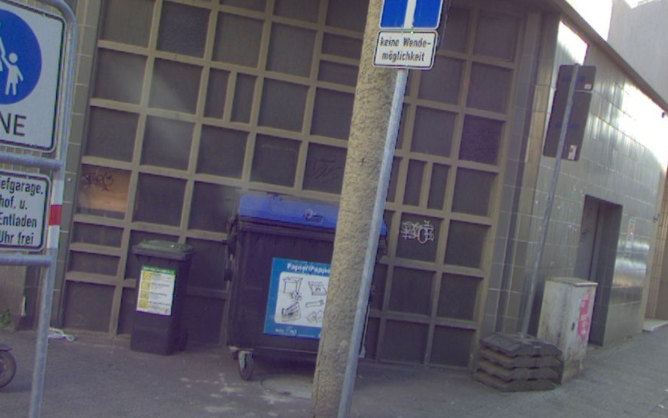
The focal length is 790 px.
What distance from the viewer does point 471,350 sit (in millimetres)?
7893

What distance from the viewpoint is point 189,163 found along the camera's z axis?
7.27 meters

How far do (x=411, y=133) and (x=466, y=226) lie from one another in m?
1.08

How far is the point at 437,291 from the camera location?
7764mm

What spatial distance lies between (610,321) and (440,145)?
483 centimetres

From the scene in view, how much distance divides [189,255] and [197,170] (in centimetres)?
89

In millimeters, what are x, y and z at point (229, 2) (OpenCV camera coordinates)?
(-966, -1842, 7313)

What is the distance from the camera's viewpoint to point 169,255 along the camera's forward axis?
6.71 meters

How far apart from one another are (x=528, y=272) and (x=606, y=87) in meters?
2.80

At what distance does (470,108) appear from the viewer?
25.5 feet

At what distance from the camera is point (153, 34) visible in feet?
23.3

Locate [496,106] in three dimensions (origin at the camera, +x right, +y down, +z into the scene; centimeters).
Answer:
(162, -98, 786)

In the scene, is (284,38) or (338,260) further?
(284,38)

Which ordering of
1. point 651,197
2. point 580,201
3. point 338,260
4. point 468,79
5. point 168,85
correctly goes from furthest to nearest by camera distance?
point 651,197 > point 580,201 > point 468,79 > point 168,85 > point 338,260

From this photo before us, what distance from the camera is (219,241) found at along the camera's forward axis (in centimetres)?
730

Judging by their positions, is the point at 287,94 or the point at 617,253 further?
the point at 617,253

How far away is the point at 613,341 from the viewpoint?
1148cm

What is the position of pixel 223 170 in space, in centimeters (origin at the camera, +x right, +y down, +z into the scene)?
(-102, -34, 735)

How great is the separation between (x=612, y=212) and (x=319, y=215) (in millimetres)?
6123

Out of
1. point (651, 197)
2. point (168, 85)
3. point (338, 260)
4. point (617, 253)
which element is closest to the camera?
point (338, 260)

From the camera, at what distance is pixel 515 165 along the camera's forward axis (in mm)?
7853

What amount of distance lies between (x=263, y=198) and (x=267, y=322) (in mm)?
973
